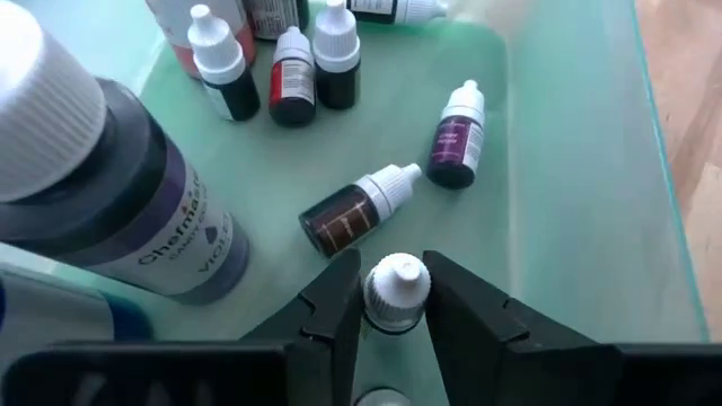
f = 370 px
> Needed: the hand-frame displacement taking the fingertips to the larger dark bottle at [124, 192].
Left: 0.058 metres, then up: 0.033 metres, then back: 0.028 metres
